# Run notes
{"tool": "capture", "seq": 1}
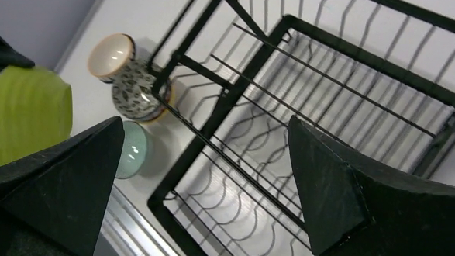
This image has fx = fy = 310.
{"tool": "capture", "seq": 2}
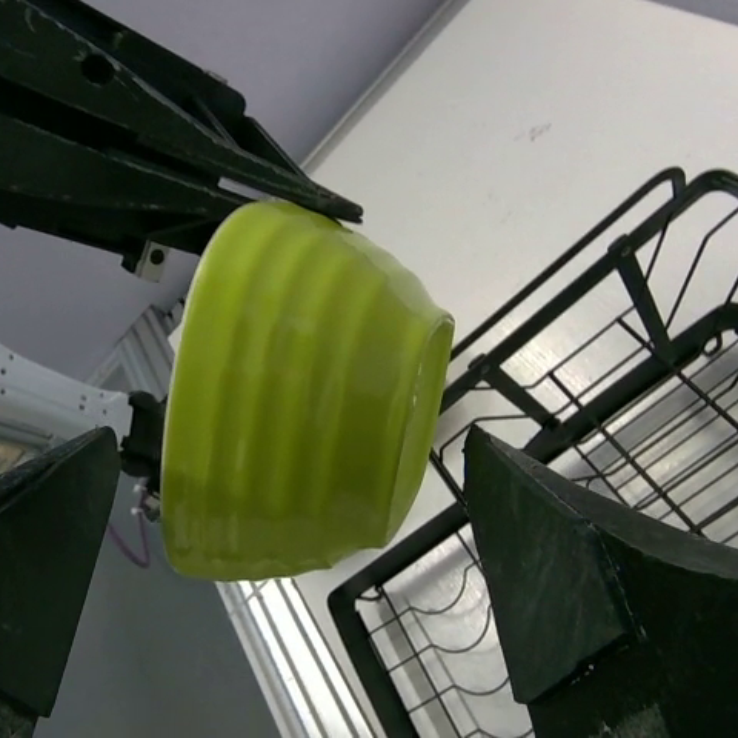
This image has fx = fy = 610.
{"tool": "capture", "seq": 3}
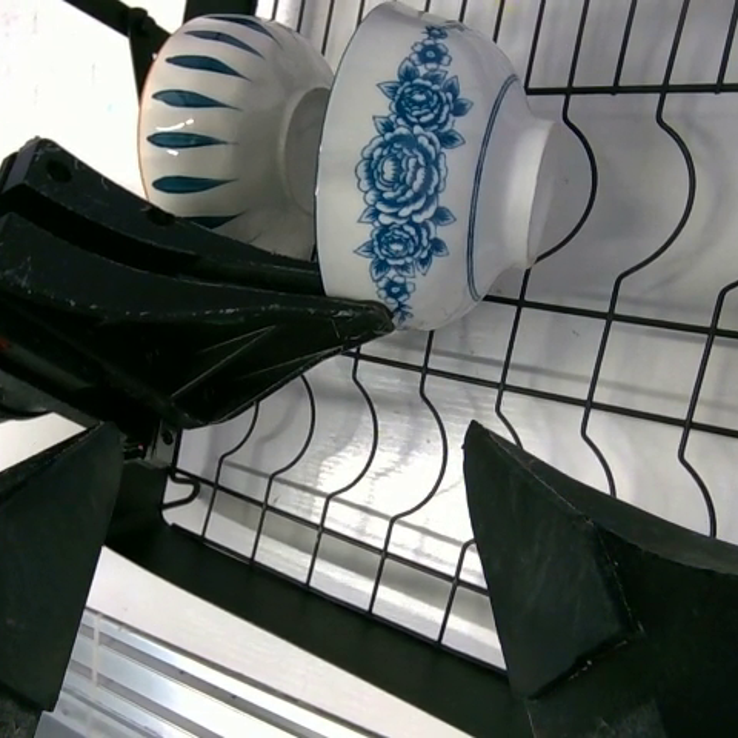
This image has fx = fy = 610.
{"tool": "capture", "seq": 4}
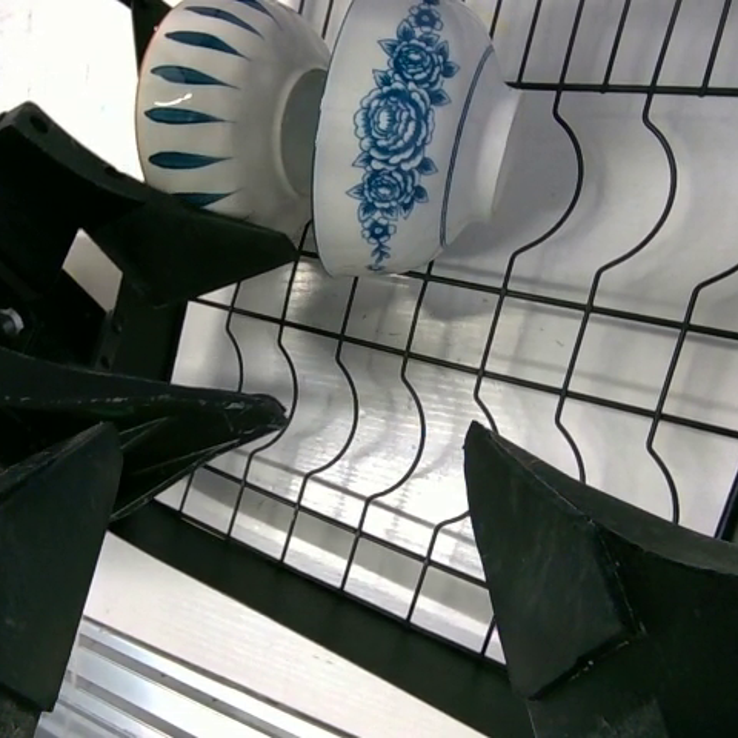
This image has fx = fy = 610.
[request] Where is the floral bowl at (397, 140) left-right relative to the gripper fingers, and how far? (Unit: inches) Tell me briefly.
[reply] Just about 1.3 inches to the right.
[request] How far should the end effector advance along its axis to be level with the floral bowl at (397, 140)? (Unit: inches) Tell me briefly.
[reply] I'd say 4.0 inches.
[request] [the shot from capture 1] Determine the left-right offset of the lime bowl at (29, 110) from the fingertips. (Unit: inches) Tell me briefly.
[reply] Approximately 6.5 inches to the left.
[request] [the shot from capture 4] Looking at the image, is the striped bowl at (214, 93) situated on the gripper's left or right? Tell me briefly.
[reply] That's left.
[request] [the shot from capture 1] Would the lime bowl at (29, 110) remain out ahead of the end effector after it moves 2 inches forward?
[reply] Yes.
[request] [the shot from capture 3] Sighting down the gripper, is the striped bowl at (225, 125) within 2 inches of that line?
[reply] Yes.
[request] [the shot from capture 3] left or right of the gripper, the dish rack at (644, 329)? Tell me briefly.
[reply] right
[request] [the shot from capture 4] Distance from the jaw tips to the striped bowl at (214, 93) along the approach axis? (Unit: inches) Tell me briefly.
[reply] Something like 5.8 inches.
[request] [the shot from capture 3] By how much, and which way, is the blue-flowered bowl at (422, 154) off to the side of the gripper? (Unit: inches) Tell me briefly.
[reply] It comes to 1.5 inches to the right.
